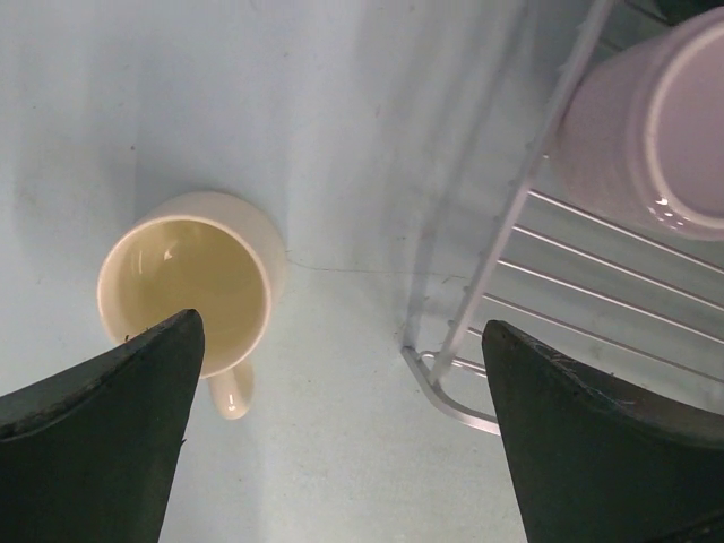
If someone crossed the cream mug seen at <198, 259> over to the gripper's opposite side, would it move left or right as seen by the camera?
right
If the cream mug were reflected across the gripper in the camera view, which side of the gripper would it end up on, right or left?
right
Between the dish rack seen at <691, 317> and the image centre, which has the smaller pixel x-coordinate, the centre or the object?
the centre
